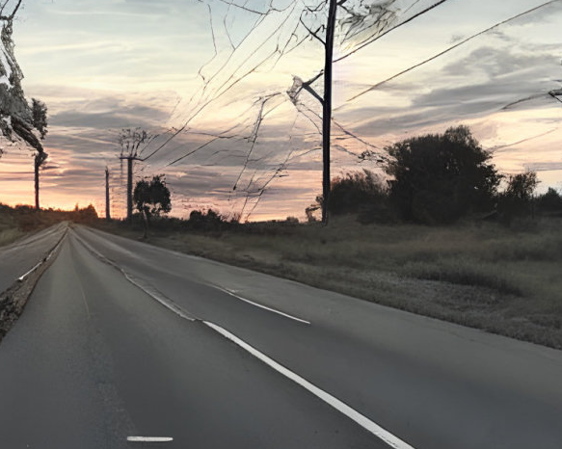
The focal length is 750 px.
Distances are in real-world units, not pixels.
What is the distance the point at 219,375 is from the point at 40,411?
2.38 m

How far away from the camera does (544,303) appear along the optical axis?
17.5 m

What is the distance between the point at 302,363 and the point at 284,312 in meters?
5.77

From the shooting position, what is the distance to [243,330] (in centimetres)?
1275

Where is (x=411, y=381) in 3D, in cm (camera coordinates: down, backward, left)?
(178, -864, -148)

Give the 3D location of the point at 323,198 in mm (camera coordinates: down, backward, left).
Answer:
(-1082, -31693, -1791)

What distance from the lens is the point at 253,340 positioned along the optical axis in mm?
11612

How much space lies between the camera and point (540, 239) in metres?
34.0

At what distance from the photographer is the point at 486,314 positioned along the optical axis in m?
16.7

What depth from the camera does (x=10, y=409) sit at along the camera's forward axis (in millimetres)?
7038

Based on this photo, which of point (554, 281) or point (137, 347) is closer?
point (137, 347)

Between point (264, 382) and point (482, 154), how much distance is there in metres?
50.6

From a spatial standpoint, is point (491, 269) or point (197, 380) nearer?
point (197, 380)

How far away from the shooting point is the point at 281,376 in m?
8.82

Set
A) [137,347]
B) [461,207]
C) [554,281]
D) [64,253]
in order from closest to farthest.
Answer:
[137,347], [554,281], [64,253], [461,207]

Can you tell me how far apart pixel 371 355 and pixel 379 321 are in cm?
378

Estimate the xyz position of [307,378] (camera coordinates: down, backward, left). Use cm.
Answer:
(177, -874, -31)

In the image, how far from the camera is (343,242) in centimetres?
3770

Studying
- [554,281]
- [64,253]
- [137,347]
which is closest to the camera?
[137,347]

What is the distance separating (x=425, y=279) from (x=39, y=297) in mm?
12444

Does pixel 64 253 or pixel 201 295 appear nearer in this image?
pixel 201 295

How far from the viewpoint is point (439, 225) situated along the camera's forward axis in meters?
50.5

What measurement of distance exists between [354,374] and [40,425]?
3889 mm
